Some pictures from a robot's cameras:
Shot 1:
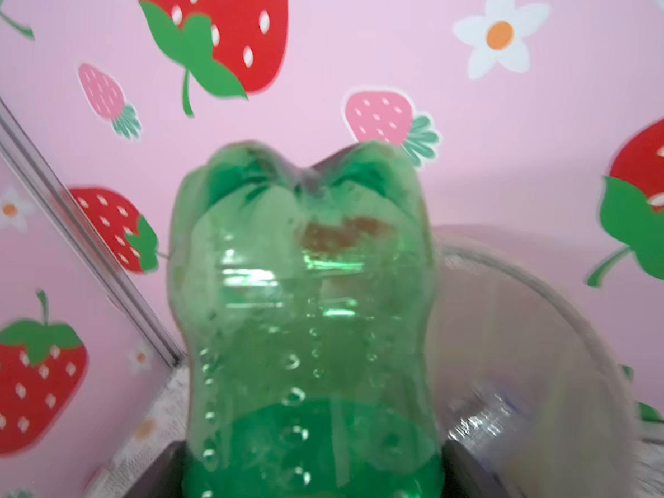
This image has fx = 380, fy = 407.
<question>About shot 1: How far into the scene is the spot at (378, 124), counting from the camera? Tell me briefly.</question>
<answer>That's 37 cm.</answer>
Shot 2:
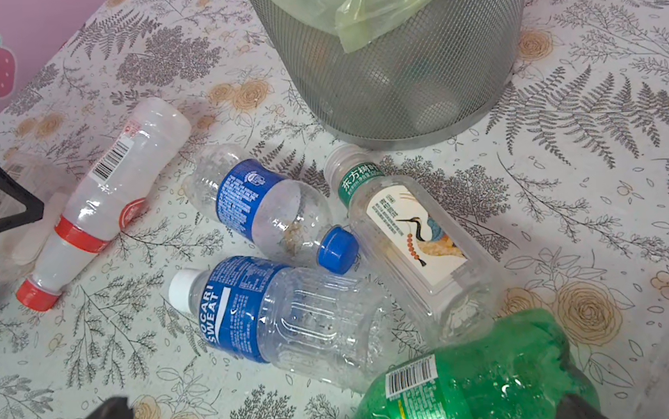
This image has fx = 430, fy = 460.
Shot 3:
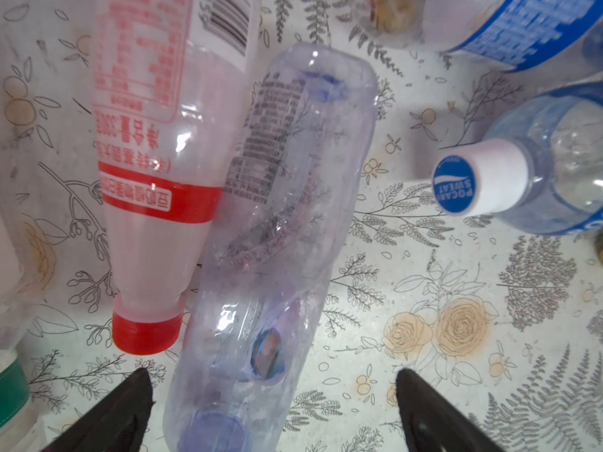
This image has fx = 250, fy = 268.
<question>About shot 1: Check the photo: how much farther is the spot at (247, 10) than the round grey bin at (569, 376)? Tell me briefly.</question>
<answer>It's 11 cm deeper.</answer>
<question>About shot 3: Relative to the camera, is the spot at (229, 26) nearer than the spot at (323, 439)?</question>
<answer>yes</answer>
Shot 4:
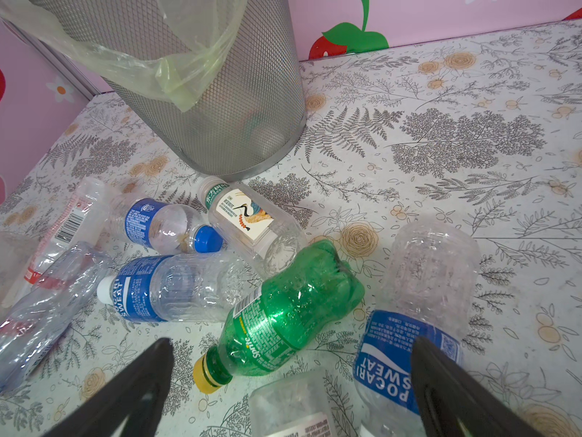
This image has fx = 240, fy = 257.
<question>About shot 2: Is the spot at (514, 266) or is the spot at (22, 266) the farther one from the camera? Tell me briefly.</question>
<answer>The spot at (22, 266), by depth.</answer>
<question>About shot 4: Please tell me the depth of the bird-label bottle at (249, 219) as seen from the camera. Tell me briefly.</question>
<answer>Roughly 23 cm.</answer>
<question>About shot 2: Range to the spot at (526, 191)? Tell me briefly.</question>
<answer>Maybe 33 cm.</answer>
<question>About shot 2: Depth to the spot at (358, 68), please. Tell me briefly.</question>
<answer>That's 30 cm.</answer>
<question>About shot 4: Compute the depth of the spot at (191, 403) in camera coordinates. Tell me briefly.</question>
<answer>It's roughly 23 cm from the lens.</answer>
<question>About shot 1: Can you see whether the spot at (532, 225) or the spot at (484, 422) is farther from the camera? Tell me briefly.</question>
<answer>My answer is the spot at (532, 225).</answer>
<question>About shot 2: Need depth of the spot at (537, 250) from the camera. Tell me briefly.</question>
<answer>31 cm from the camera.</answer>
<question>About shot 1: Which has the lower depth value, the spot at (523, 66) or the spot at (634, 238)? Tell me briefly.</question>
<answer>I'd say the spot at (523, 66).</answer>
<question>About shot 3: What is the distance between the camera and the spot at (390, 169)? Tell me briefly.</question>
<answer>It's about 15 cm away.</answer>
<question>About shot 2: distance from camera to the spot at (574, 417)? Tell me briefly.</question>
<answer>Around 9 cm.</answer>
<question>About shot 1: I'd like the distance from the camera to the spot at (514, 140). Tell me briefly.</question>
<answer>That's 33 cm.</answer>
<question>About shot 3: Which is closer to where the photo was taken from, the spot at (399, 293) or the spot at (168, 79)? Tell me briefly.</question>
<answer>I'd say the spot at (168, 79).</answer>
